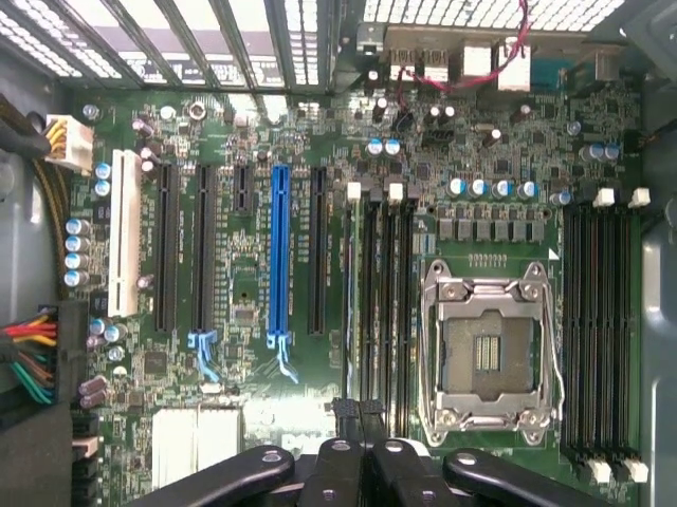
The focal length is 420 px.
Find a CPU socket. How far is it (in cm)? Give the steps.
Location: (488, 364)
Edge pixels: (491, 279), (491, 429)
Apparent span = 429 - 279 = 150 px
Physical span: about 8.3 cm
Depth = focal length * physical span / apparent span = 420 * 8.3 / 150 = 23.2 cm
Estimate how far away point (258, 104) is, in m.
0.232
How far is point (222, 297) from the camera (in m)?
0.229
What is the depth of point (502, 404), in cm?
22.9
